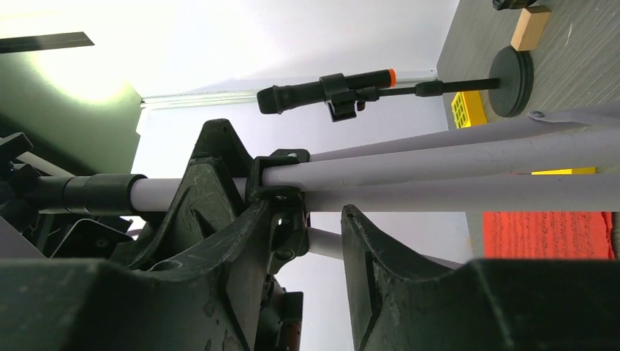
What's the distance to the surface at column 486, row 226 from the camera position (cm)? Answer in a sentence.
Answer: Seen from the camera, the surface at column 486, row 226 lies at a depth of 60.8 centimetres.
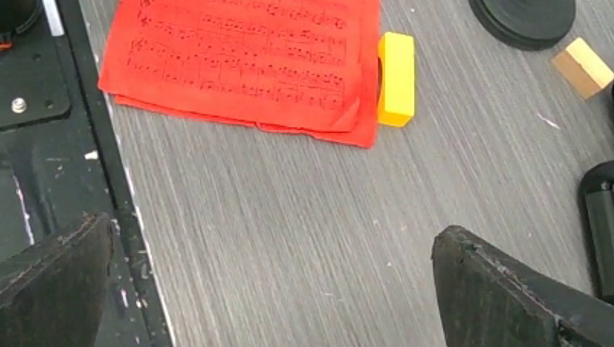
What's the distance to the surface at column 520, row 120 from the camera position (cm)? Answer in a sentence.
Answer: Seen from the camera, the surface at column 520, row 120 lies at a depth of 56.9 centimetres.
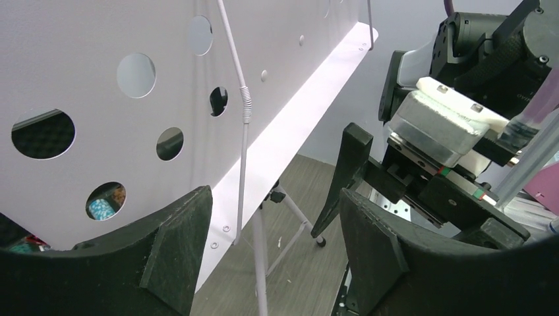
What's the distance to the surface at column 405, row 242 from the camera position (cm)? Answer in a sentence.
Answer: Seen from the camera, the surface at column 405, row 242 lies at a depth of 7.5 centimetres.
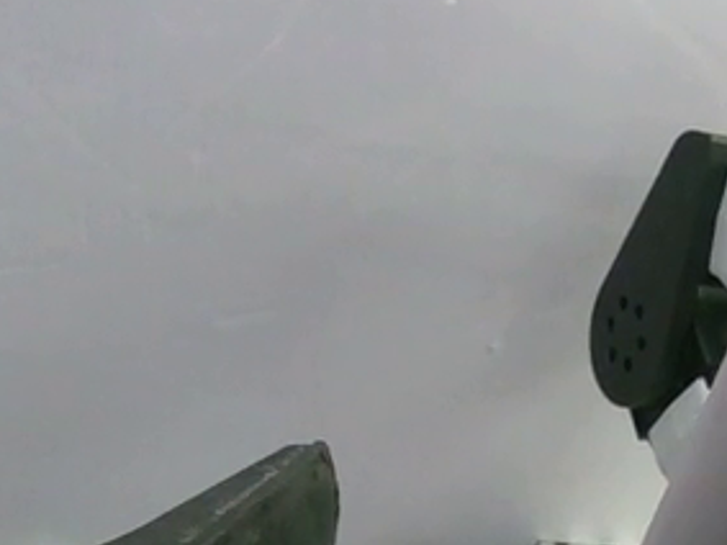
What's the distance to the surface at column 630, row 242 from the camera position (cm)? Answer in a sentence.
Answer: Seen from the camera, the surface at column 630, row 242 lies at a depth of 46.6 centimetres.
